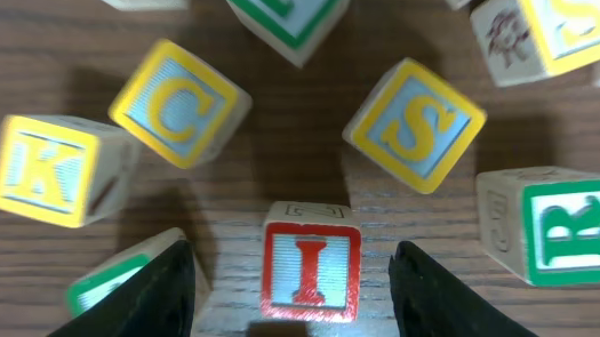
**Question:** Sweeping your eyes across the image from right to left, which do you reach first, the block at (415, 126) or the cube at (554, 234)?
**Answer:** the cube

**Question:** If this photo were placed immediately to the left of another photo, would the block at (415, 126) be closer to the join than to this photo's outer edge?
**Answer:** yes

